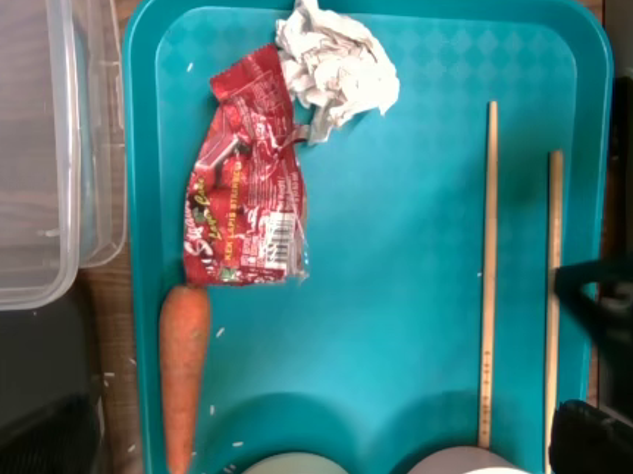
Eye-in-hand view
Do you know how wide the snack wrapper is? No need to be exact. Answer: 0.06 m
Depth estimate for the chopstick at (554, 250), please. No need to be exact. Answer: 0.33 m
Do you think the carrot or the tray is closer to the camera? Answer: the carrot
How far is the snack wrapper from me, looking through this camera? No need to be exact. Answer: 0.28 m
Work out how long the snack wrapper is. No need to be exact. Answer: 0.13 m
